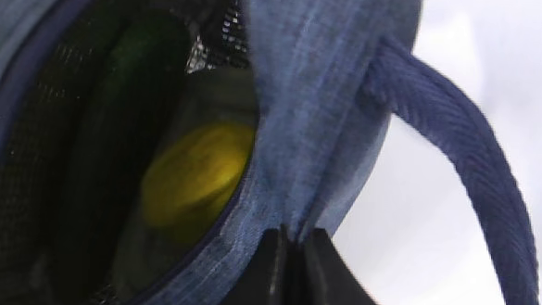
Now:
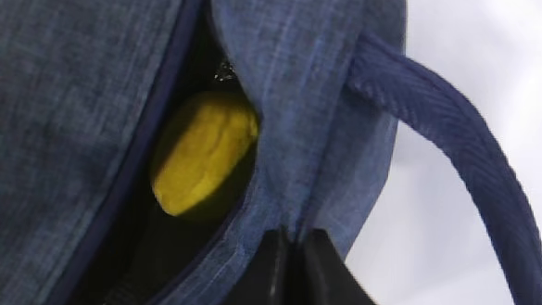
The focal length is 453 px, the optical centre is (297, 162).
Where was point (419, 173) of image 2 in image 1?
out of view
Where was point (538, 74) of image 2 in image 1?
out of view
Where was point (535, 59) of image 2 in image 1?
out of view
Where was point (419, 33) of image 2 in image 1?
out of view
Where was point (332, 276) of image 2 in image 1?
on the gripper
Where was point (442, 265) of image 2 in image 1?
out of view
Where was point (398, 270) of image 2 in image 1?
out of view
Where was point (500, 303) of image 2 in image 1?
out of view
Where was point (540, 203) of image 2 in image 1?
out of view
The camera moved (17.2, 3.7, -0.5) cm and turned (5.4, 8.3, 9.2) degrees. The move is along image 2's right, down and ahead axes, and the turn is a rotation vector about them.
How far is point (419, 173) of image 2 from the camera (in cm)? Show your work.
Same point in image 1: out of view, so can't triangulate
Depth ≈ 31.8 cm
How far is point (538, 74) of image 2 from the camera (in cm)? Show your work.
Same point in image 1: out of view, so can't triangulate
Depth ≈ 33.0 cm
